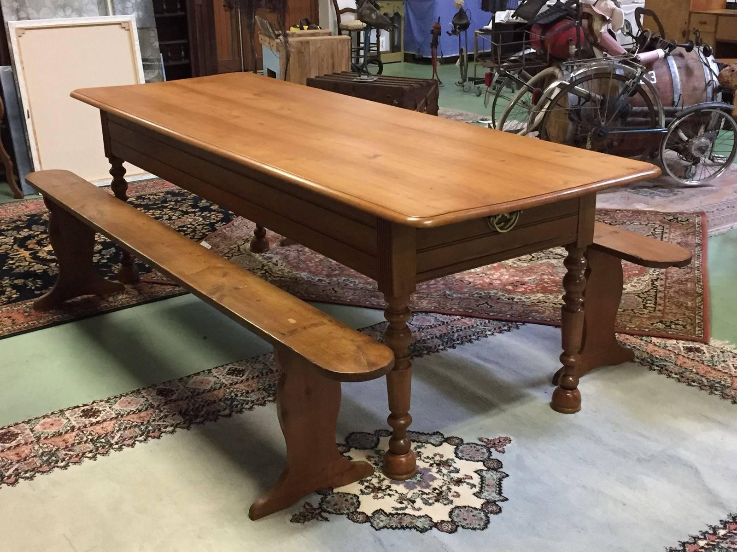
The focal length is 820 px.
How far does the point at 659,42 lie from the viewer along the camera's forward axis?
5.23 meters

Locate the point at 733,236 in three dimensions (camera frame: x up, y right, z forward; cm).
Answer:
(21, 195, 439)

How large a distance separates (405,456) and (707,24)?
695cm

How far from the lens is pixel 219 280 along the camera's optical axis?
8.10 ft

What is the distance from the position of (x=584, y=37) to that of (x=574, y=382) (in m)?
3.23

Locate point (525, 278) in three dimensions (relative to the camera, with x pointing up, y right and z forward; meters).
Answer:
(-0.01, 0.73, 3.81)

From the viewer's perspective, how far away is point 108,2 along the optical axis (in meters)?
5.54

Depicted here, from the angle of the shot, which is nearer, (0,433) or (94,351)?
(0,433)

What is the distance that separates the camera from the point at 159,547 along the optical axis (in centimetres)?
211

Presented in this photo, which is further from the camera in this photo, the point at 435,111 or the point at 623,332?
the point at 435,111

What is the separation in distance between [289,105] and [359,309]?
916 mm

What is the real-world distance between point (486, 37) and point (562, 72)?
16.7 ft

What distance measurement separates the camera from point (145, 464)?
247 centimetres

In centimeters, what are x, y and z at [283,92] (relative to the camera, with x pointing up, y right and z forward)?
(80, -37, 356)

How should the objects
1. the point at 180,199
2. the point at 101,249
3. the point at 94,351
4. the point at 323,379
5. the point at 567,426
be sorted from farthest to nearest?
the point at 180,199, the point at 101,249, the point at 94,351, the point at 567,426, the point at 323,379

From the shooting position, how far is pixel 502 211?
6.59 feet

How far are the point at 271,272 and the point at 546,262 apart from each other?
1341mm

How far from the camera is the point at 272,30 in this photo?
6672mm

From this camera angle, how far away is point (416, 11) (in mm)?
9875

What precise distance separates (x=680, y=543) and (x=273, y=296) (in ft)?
4.13

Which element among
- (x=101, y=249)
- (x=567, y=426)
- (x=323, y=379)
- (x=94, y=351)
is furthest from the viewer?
(x=101, y=249)

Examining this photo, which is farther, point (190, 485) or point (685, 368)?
point (685, 368)

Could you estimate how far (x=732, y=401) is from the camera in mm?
2757
